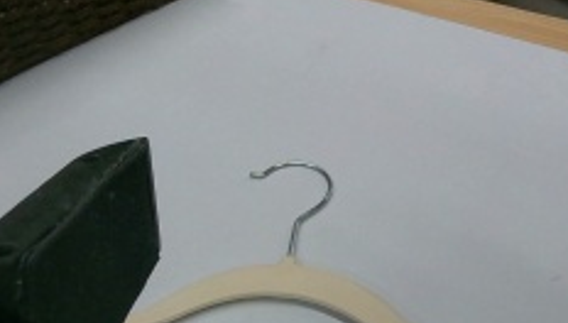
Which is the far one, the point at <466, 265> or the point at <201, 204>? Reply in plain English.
I think the point at <201, 204>.
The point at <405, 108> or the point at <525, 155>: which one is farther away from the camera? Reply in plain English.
My answer is the point at <405, 108>.
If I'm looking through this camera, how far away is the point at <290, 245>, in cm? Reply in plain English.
Its depth is about 29.1 centimeters.
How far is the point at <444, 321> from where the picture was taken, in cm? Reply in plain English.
It's 24.8 centimeters away.
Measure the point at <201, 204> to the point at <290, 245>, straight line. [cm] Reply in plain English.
Roughly 6.5 centimeters in a straight line.
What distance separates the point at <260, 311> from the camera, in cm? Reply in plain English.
Looks like 26.5 centimeters.
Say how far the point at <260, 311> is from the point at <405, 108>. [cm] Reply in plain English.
Roughly 18.2 centimeters in a straight line.
